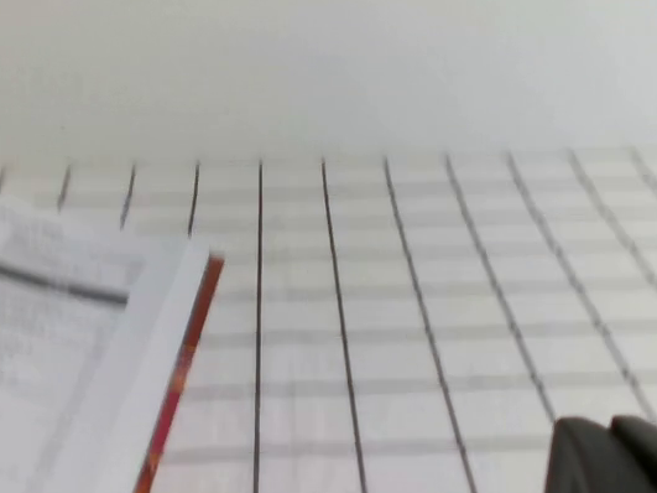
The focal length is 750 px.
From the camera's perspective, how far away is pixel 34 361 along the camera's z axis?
0.38 m

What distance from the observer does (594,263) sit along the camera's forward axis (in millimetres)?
476

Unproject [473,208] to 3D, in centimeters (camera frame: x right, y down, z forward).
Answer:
(10.0, -2.6, 52.4)

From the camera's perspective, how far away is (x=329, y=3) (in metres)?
0.50

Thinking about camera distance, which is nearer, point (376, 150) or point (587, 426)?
point (587, 426)

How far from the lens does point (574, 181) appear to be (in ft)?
1.84

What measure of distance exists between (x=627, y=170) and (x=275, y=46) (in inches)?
10.98

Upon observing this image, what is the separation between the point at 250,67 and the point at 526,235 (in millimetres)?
219

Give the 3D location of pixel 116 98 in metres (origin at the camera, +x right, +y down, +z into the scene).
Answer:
(-0.148, -0.103, 0.526)

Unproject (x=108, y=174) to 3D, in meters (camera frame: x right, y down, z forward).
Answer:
(-0.161, -0.053, 0.548)

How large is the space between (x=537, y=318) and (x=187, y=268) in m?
0.21

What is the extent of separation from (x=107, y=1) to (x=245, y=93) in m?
0.11

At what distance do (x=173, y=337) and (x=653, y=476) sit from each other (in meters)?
0.33

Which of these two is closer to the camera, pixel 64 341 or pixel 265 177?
pixel 64 341

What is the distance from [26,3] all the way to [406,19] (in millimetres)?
248

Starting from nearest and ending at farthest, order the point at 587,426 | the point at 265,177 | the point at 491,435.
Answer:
the point at 587,426 < the point at 491,435 < the point at 265,177

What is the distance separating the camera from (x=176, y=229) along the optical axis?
1.606 feet

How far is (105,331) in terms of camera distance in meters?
0.40

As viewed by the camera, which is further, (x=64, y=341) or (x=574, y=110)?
(x=574, y=110)

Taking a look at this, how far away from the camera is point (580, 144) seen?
585 mm

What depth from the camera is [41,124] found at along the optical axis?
53.1 centimetres

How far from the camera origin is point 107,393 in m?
0.36

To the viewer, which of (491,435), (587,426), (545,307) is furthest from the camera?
(545,307)
